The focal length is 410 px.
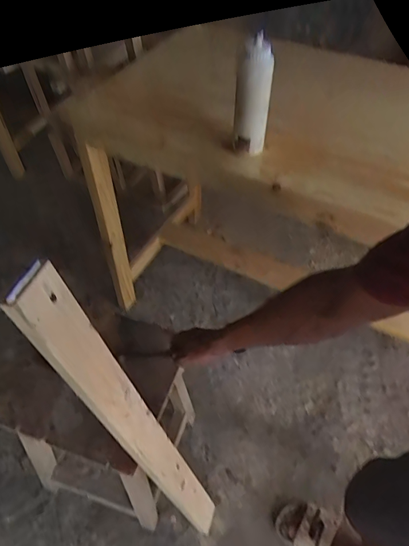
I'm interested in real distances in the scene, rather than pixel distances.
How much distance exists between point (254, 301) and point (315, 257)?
34.6 centimetres

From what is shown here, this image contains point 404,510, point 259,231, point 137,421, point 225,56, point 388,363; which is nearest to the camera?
point 404,510

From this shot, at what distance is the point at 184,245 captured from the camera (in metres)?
1.613

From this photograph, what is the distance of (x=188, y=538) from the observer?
3.349 feet

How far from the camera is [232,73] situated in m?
0.995

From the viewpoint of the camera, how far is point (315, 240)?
1758 millimetres

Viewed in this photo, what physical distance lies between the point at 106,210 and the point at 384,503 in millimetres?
1017

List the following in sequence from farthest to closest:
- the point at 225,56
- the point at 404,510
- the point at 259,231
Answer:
the point at 259,231 → the point at 225,56 → the point at 404,510

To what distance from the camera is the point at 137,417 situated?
26.37 inches

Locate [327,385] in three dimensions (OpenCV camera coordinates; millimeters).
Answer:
(397, 362, 1315)

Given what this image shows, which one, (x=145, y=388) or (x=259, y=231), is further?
(x=259, y=231)

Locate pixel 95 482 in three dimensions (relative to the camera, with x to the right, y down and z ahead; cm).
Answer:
(-27.6, 52.8, 103.4)

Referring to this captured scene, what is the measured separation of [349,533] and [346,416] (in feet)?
1.085

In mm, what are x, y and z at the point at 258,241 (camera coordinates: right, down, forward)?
(223, -129, 1687)

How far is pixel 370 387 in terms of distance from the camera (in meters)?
1.299

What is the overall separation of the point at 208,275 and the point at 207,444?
661 millimetres

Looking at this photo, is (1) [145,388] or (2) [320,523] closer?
(1) [145,388]

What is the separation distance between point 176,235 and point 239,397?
0.652 meters

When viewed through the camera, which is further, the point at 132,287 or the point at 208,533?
the point at 132,287

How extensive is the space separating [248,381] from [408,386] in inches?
19.88

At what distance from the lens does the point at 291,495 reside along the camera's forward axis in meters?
1.113

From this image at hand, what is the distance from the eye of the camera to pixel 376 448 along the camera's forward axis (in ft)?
3.877

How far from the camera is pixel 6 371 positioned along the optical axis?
1275 mm
